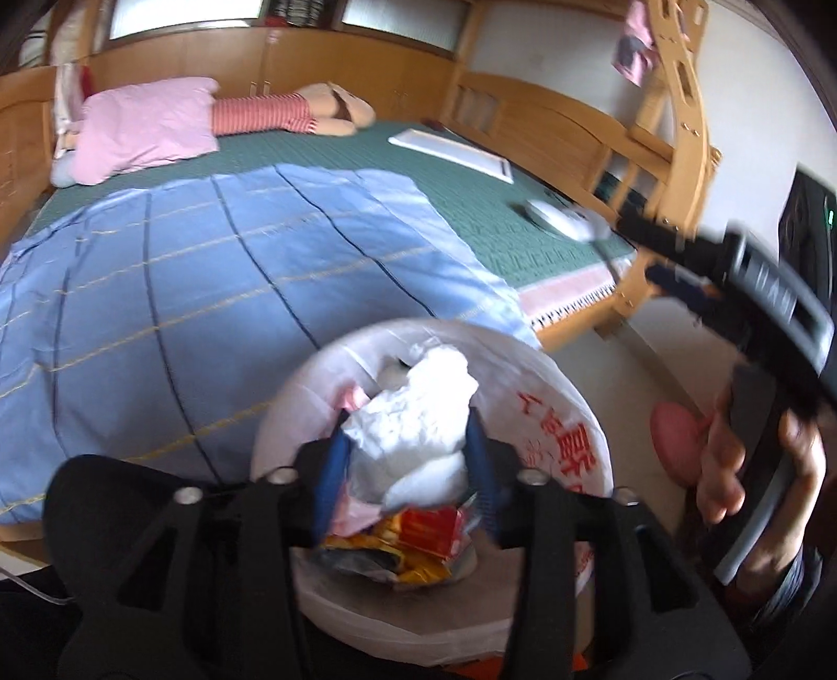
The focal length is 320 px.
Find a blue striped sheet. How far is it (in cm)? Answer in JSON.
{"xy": [183, 293], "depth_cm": 35.0}
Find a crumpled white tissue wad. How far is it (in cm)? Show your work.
Pixel: (419, 424)
Opposite edges: (347, 435), (466, 423)
Size in pixels = sqrt((466 - 347)^2 + (435 - 423)^2) = 120 px
Physical size ≈ 4.1 cm
Distance from the camera = focal length * physical size / size in pixels = 320 * 4.1 / 120 = 10.9 cm
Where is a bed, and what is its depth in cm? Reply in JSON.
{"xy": [471, 210], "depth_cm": 76.1}
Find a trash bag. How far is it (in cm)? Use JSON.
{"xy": [555, 414], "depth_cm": 27.2}
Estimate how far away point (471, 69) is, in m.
1.353
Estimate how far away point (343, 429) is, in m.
0.106
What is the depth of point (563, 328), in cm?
59.4
